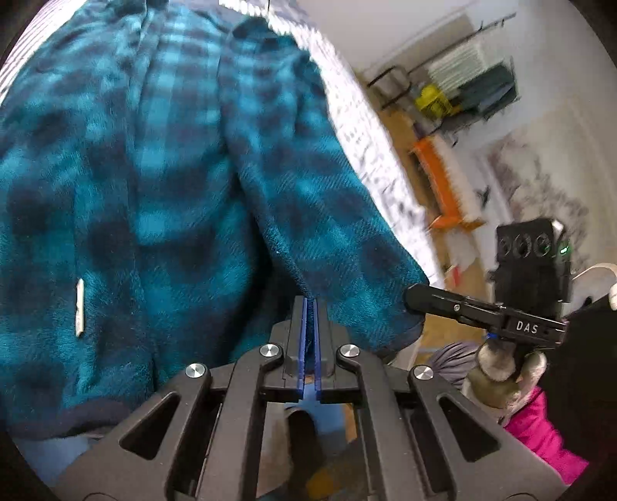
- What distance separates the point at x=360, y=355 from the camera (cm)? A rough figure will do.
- Looking through the camera, the point at x=360, y=355 is about 8 cm away.
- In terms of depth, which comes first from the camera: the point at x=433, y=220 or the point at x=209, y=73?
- From the camera's viewpoint, the closer of the point at x=433, y=220 and the point at x=209, y=73 is the point at x=209, y=73.
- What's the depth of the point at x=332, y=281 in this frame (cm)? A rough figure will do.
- The image puts the point at x=332, y=281 at a depth of 18 cm.
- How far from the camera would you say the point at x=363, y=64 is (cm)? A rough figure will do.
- The point at x=363, y=64 has a depth from the camera of 179 cm.
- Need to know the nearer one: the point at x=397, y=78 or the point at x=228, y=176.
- Depth-wise, of the point at x=397, y=78 and the point at x=228, y=176, the nearer is the point at x=228, y=176.
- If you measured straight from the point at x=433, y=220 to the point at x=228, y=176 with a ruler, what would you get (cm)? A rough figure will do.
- Going straight from the point at x=433, y=220 to the point at x=228, y=176 covers 176 cm.
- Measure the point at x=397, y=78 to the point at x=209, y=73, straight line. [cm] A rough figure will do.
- The distance from the point at x=397, y=78 to the point at x=209, y=73 is 225 cm.
